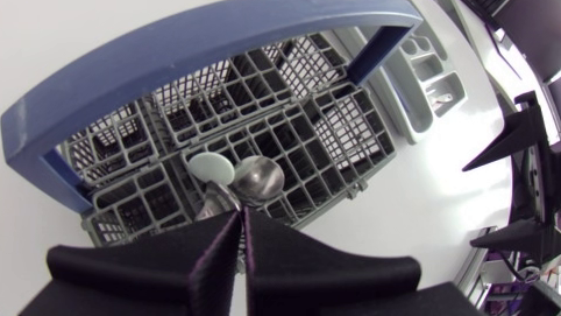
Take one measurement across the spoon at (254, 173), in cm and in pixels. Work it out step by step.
True size ≈ 2.5 cm
Edges: (246, 159), (269, 199)
Apparent size = √((269 - 246)² + (199 - 159)²) = 46 px
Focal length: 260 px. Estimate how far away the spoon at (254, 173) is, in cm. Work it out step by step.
Distance from the camera = focal length × true size / apparent size = 260 × 2.5 / 46 = 14.1 cm
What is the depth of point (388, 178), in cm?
32.9
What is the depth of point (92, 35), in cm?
28.9
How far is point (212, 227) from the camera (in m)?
0.08
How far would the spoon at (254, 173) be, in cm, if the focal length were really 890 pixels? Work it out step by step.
Distance from the camera = focal length × true size / apparent size = 890 × 2.5 / 46 = 48.4 cm
